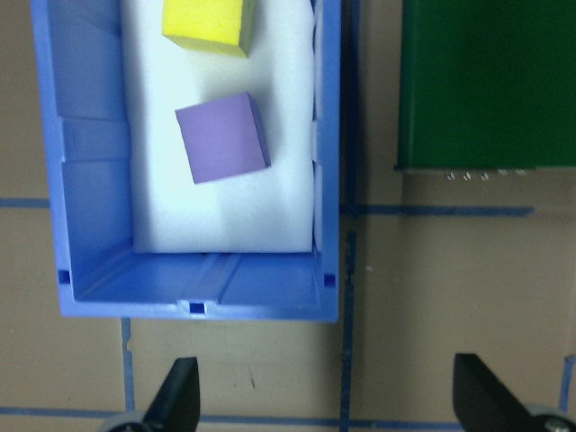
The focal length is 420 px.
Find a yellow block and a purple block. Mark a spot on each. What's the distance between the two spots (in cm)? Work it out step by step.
Yellow block: at (205, 22), depth ≈ 31.2 cm
Purple block: at (222, 137), depth ≈ 32.6 cm
Offset across the image ≈ 8.5 cm
Depth offset = 32.6 − 31.2 = 1.4 cm
Straight-line distance = √(offset across the image² + depth offset²) = √(8.5² + 1.4²) = 8.6 cm
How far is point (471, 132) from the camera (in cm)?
33.9
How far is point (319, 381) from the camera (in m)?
0.456
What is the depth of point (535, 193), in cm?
41.5
